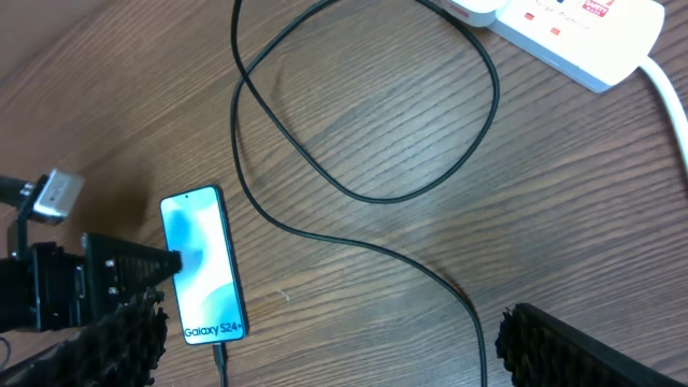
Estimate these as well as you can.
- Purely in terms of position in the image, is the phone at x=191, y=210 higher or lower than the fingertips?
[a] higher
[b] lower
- a
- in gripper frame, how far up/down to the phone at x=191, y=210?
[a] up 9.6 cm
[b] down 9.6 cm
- b
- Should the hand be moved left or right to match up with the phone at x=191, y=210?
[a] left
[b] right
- a
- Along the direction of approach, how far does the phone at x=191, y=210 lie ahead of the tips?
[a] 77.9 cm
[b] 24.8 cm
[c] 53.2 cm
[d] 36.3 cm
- b
